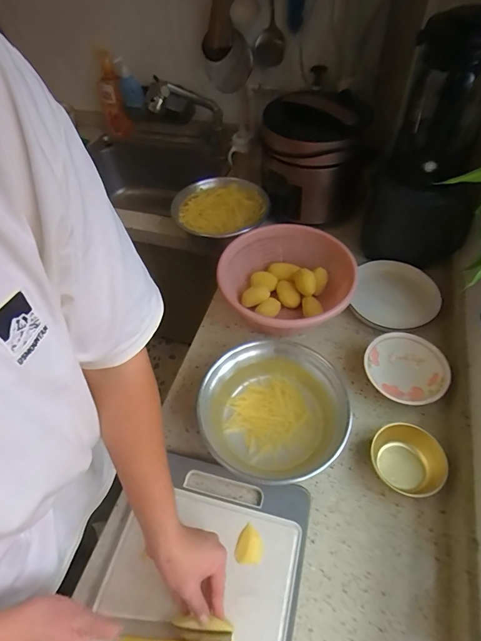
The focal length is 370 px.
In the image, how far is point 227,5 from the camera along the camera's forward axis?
94.9 cm

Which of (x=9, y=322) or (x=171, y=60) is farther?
(x=171, y=60)

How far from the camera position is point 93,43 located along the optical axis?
114.3 centimetres

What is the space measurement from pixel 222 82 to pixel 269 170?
0.372m

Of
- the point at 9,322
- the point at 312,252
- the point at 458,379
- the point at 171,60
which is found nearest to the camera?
the point at 9,322

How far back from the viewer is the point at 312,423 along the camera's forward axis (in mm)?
692

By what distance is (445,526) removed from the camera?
578 millimetres

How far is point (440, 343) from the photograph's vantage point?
2.491 feet

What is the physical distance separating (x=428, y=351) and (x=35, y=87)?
0.723 metres

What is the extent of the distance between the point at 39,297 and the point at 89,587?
491mm

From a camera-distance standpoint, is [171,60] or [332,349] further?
[171,60]

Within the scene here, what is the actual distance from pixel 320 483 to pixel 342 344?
0.931 ft

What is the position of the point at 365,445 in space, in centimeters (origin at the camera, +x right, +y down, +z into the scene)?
(22.4, 22.4, 66.8)

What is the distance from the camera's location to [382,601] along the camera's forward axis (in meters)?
0.529

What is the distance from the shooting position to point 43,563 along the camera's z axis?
1.585 feet

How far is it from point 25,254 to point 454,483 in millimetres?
661

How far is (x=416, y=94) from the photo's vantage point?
76.3 cm

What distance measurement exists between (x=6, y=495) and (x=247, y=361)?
0.411 m

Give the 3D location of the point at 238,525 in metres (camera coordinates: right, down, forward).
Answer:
(-0.002, 0.324, 0.591)

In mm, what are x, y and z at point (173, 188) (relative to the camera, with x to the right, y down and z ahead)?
(-236, -464, 1313)

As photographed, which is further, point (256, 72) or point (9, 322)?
point (256, 72)

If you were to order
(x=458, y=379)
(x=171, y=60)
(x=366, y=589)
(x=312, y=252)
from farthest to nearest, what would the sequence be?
1. (x=171, y=60)
2. (x=312, y=252)
3. (x=458, y=379)
4. (x=366, y=589)

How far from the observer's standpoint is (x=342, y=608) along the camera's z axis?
0.527 meters
